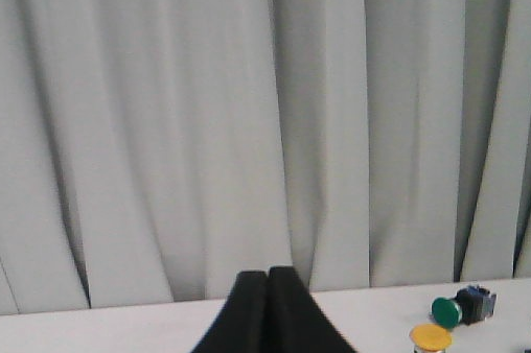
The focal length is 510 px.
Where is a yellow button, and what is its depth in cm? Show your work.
Location: (430, 336)
Endpoints: (411, 337), (451, 337)
Size in the image = 451 - 411 = 40 px
Actual size ≈ 3.7 cm
Depth = focal length · actual size / size in the image = 510 · 3.7 / 40 = 47.2 cm
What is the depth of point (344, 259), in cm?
68.4
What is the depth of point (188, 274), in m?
0.697
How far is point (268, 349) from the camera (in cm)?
10.2
